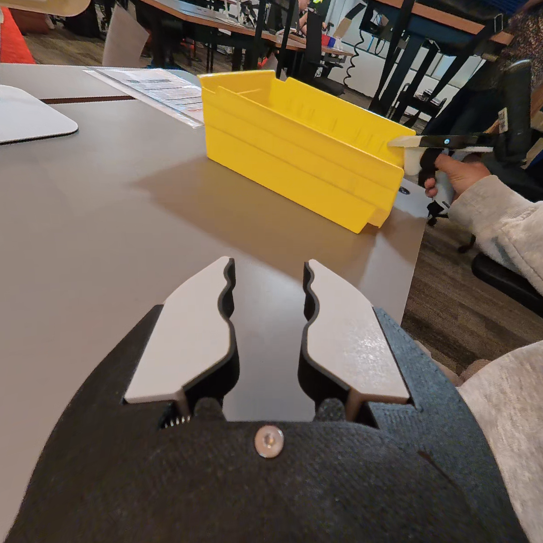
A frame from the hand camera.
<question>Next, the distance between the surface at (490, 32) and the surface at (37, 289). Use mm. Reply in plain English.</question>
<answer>Close to 1752 mm.</answer>
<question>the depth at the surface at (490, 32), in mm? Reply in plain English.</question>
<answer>It's about 1054 mm away.</answer>
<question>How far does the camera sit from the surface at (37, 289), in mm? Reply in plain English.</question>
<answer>Somewhere near 182 mm.</answer>
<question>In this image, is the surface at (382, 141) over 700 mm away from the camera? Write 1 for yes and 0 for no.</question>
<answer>0</answer>
